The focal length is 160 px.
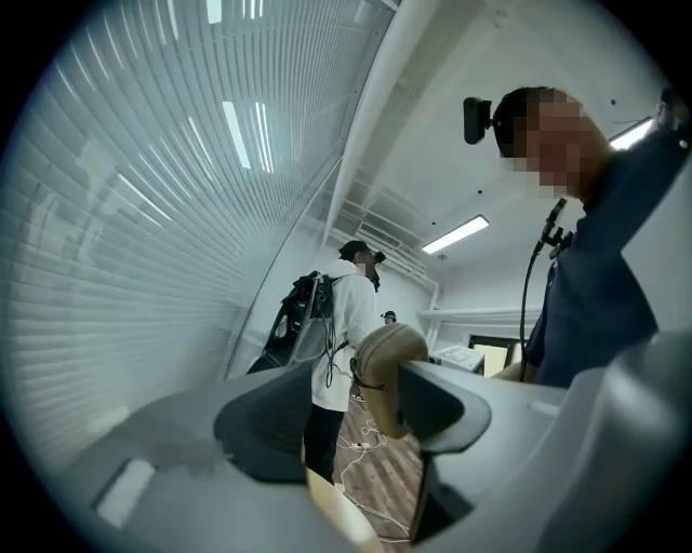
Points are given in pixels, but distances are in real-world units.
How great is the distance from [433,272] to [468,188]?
2.129 meters

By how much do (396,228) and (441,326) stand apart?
8.168 ft

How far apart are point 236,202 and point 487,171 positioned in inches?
105.78

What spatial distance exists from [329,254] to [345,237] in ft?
1.774

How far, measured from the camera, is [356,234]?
3.148 metres

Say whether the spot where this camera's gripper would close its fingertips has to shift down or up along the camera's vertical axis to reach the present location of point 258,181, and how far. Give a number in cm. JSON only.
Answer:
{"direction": "up", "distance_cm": 39.2}

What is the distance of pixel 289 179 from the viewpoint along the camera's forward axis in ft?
2.162

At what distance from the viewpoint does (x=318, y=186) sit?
3.559ft

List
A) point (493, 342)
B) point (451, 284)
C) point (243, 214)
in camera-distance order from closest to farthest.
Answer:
point (243, 214) → point (493, 342) → point (451, 284)

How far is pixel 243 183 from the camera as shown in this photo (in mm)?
395

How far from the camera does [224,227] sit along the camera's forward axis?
1.342 ft

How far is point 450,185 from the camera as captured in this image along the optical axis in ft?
6.511

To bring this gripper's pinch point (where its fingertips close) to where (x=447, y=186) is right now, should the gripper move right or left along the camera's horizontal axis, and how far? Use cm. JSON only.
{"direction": "right", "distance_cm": 143.9}

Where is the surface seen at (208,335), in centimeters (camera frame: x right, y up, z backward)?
(-57.6, -22.3, -51.8)

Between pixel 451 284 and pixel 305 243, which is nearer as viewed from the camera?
pixel 305 243

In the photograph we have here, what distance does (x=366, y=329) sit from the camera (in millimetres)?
742

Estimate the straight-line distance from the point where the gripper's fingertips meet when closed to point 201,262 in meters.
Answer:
0.519

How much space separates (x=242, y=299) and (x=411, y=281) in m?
3.823

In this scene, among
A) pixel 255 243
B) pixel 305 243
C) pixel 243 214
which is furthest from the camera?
pixel 305 243

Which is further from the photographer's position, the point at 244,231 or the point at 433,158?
the point at 433,158

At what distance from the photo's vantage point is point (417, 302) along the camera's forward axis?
12.728ft

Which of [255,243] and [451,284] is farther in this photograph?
[451,284]

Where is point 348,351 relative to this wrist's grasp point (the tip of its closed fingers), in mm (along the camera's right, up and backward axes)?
(-15, -298, -653)

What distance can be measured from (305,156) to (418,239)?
3.006m

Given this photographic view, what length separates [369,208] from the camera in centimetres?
315.4

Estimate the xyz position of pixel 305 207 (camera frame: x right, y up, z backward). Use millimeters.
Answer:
(-306, 498, -1037)

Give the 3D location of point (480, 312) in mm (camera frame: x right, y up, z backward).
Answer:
(2159, -534, -2250)
